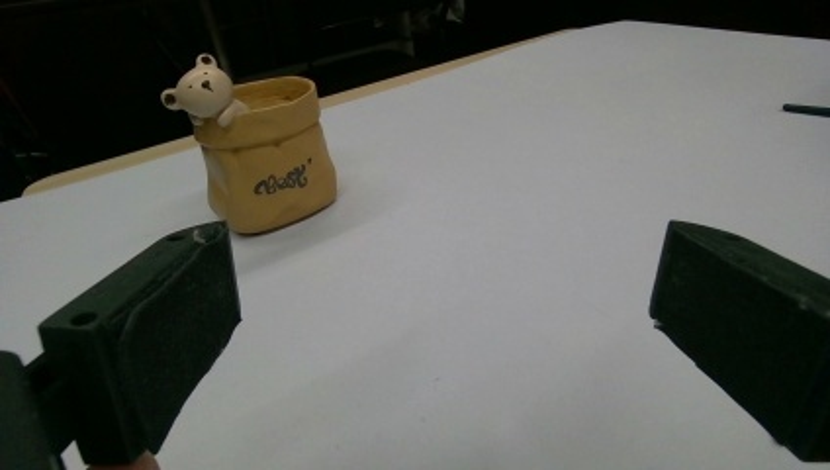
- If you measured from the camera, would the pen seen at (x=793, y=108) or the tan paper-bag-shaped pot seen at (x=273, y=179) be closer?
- It's the tan paper-bag-shaped pot.
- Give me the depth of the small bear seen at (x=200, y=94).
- That's 8.5 in.
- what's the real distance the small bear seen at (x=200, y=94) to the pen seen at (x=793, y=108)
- Roughly 17.1 in in a straight line.
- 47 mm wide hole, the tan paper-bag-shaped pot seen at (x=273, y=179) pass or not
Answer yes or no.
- no
